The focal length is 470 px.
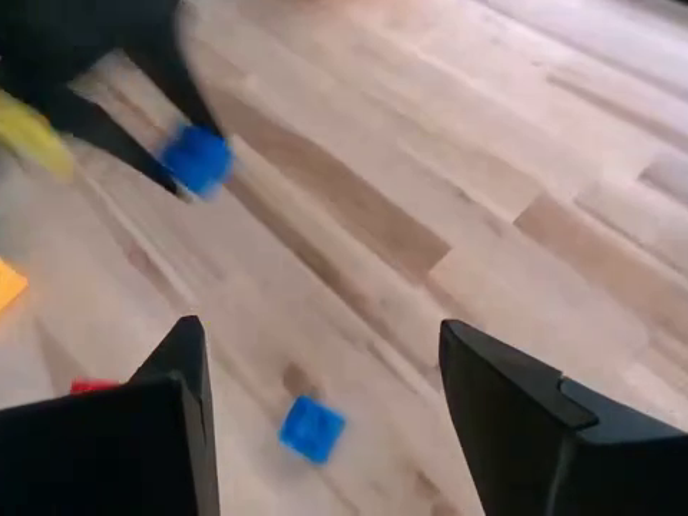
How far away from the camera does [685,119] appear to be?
37.3 cm

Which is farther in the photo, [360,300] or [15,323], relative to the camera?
[15,323]

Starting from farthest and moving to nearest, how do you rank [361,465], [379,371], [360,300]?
[360,300], [379,371], [361,465]

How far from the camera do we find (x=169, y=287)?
1.249 ft

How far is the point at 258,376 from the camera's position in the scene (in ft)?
1.11

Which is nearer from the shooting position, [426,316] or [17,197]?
[426,316]

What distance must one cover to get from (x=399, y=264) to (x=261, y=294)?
11.0 centimetres

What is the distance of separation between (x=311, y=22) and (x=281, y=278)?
0.970 feet

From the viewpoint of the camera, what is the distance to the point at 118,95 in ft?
1.61

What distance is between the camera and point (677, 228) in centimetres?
33.7

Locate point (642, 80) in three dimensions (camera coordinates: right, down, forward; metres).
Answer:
(0.253, -0.150, 0.396)

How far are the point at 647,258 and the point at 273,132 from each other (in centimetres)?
32.2

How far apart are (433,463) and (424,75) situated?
1.094 ft

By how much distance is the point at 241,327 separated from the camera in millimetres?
356

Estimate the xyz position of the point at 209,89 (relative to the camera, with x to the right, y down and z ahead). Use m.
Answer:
(-0.138, -0.173, 0.474)

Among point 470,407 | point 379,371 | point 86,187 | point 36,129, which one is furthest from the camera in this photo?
point 86,187

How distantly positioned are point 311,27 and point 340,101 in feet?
0.37

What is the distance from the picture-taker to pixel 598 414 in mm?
66

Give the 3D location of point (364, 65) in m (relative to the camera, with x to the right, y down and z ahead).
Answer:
(0.020, -0.188, 0.454)

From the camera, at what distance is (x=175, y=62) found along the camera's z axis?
0.746 ft

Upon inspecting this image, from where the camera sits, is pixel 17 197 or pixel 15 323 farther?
pixel 17 197

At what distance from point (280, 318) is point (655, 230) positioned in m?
0.28

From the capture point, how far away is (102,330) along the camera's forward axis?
37.3cm
